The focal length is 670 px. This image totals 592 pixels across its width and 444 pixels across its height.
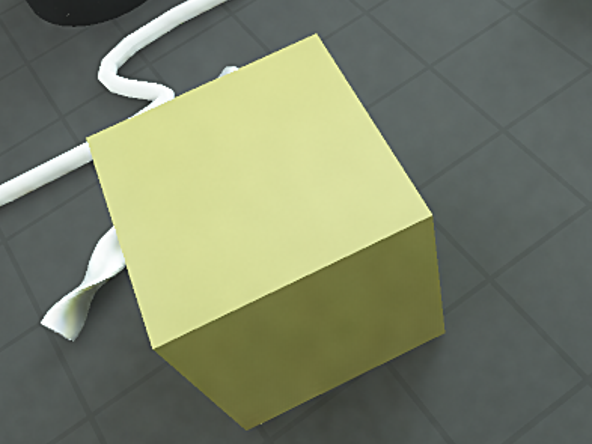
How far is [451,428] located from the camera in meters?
0.164

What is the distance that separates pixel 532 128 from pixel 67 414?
0.534 feet

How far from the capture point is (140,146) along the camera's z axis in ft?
0.516

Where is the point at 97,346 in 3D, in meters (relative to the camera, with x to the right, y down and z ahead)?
(-0.059, 0.037, 0.202)

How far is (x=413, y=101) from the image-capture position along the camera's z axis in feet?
0.736

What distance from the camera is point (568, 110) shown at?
8.18 inches

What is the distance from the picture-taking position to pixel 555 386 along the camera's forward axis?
164 millimetres

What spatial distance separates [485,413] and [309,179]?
7.7 centimetres

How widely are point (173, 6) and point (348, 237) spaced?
0.181 metres

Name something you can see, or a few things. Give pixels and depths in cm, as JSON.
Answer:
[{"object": "block", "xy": [270, 234], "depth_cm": 13.6}]

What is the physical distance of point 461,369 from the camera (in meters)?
0.172

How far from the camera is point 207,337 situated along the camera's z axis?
13.3 cm

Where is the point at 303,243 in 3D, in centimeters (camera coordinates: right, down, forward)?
(0.2, 0.4, 13.3)

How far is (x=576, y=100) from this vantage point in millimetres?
209
